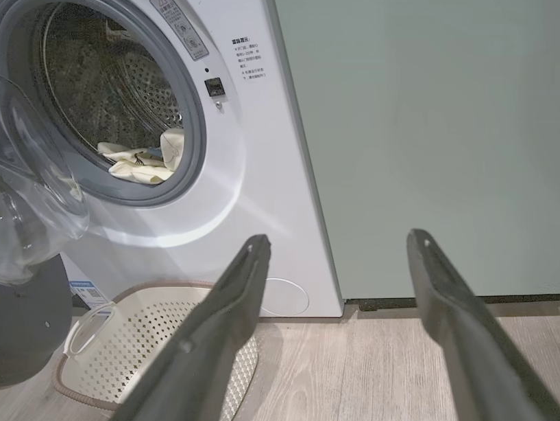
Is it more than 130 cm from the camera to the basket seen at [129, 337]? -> no
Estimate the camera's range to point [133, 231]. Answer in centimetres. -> Maybe 66.1 cm.
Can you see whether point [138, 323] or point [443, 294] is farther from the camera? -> Looks like point [138, 323].
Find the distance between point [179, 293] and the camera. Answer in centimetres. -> Maybe 68.8 cm.
